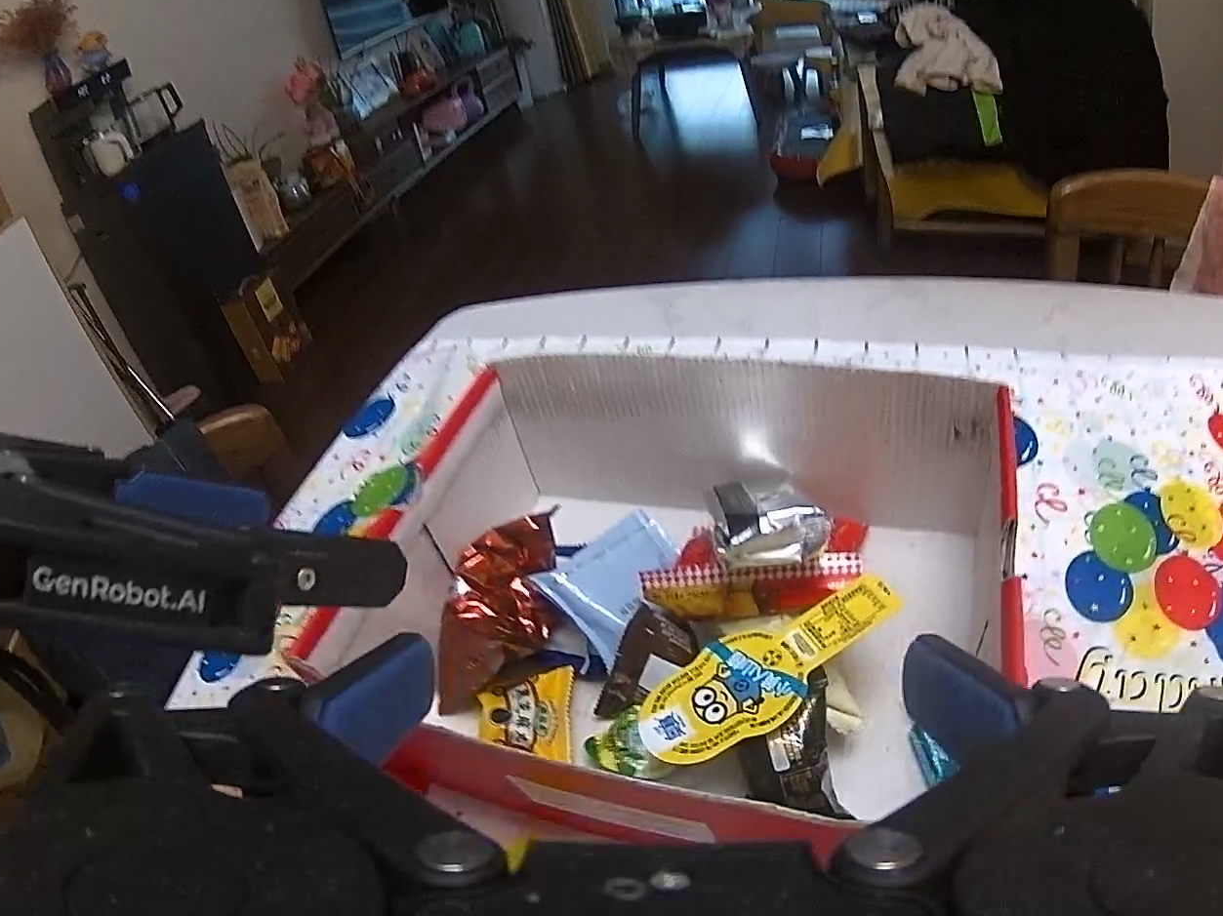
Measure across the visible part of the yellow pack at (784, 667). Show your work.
Actual span ≈ 10.5 cm
Opposite edges: (639, 732), (870, 629)
Span in the image = √((870 − 639)² + (732 − 629)²) = 253 px
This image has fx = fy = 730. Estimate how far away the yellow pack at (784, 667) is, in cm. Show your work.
Depth = focal length × actual span / span in the image = 730 × 10.5 / 253 = 30.3 cm
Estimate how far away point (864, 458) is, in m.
0.375
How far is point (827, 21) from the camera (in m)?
3.588
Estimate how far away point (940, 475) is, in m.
0.367
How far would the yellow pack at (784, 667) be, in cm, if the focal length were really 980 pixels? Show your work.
Depth = focal length × actual span / span in the image = 980 × 10.5 / 253 = 40.7 cm
